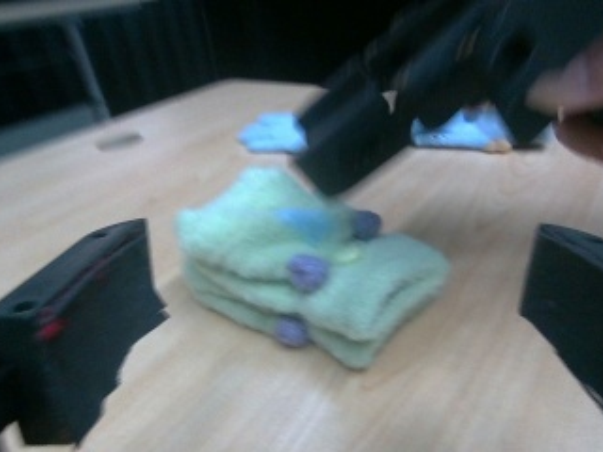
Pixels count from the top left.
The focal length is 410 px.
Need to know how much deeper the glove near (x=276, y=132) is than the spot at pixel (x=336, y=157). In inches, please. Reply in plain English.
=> 10.0 inches more distance.
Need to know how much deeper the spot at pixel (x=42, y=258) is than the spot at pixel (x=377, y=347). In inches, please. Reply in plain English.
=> 3.9 inches more distance.
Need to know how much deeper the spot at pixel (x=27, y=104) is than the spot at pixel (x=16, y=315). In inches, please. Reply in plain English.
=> 60.6 inches more distance.
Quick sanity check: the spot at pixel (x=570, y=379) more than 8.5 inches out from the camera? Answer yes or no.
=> No
